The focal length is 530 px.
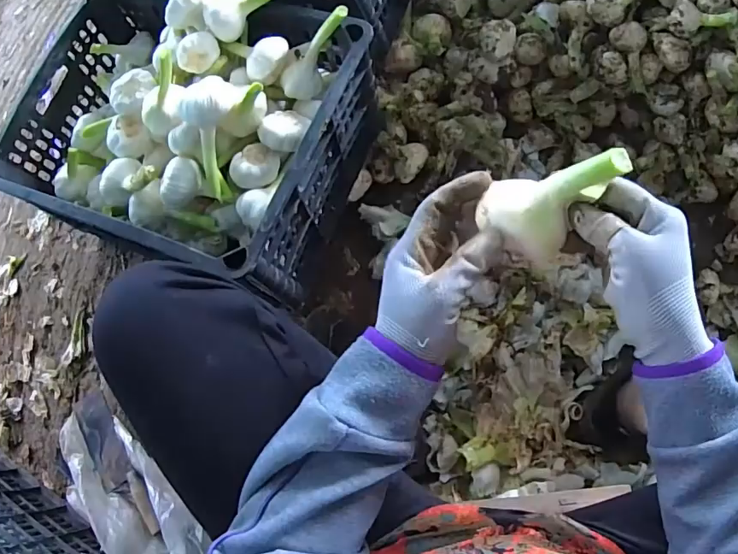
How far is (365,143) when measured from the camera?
745 millimetres

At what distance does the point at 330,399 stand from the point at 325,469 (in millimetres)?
52

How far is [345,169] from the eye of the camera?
0.715 metres

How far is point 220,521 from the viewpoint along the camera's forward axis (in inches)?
15.81

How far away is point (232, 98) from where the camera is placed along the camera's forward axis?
0.515 m

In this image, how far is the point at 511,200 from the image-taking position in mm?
348

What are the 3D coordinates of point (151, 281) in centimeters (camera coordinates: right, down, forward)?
(-17.2, -0.2, 39.1)

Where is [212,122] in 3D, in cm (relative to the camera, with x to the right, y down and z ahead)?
(-17.0, -16.6, 52.6)

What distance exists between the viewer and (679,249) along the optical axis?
30.1 centimetres

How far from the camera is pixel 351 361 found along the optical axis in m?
0.360

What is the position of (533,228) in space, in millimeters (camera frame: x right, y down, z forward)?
(109, -34, 342)

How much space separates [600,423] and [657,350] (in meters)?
0.392

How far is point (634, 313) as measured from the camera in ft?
0.995

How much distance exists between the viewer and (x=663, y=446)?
12.11 inches
